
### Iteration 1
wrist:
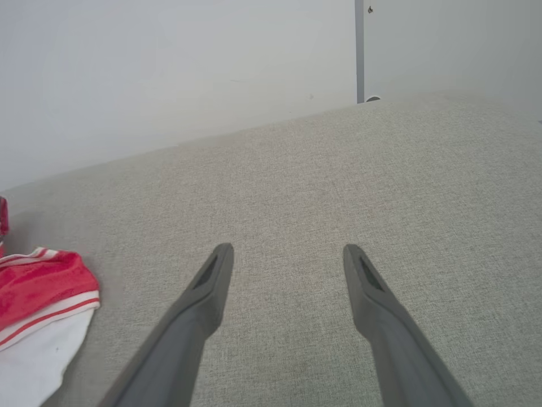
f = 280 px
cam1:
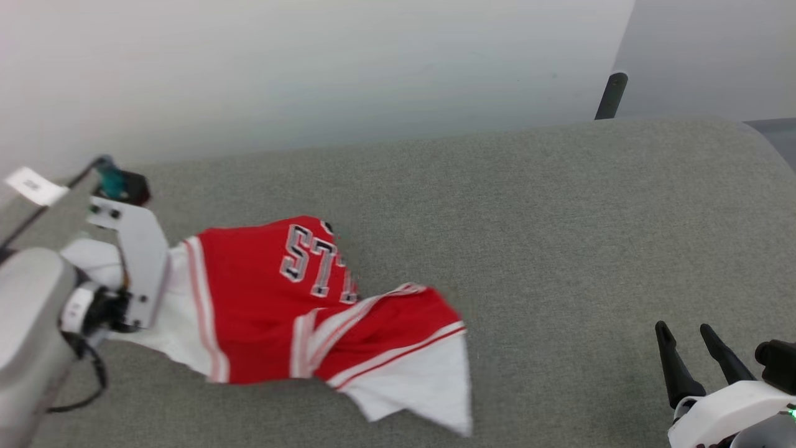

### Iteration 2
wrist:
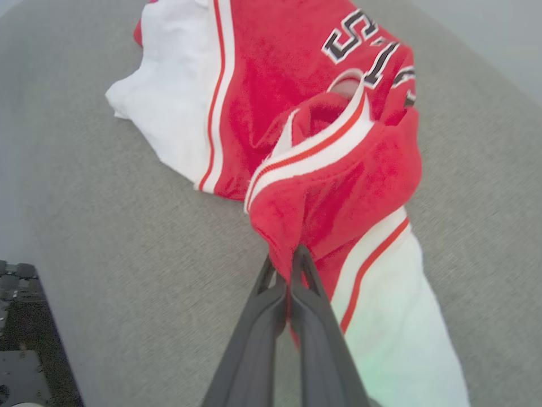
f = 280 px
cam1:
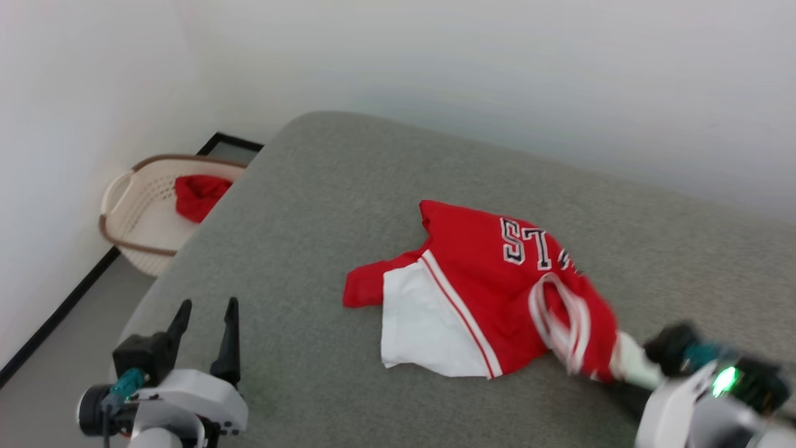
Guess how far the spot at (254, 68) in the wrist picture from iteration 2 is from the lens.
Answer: 23.0 cm
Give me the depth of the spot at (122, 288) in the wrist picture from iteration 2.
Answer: 20.4 cm
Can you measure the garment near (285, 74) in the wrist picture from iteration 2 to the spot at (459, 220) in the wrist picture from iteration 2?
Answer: 17.1 cm
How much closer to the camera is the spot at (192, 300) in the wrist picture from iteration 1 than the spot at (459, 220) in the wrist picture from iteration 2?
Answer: 12.2 cm
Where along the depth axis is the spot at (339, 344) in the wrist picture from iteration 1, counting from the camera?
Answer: 17.8 cm
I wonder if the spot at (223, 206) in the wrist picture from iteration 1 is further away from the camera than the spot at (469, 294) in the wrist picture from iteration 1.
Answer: Yes
